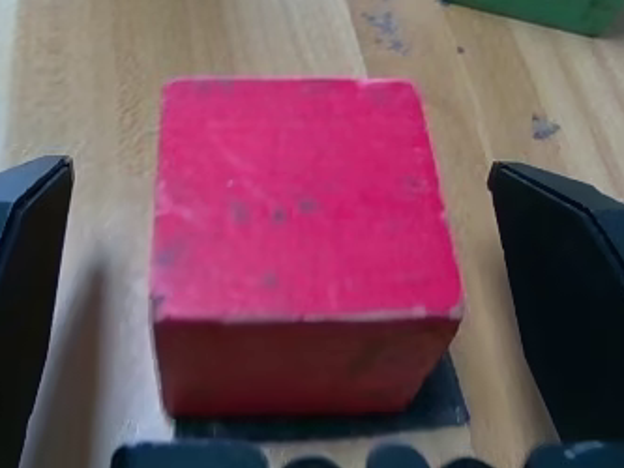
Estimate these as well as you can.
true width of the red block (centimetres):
3.8
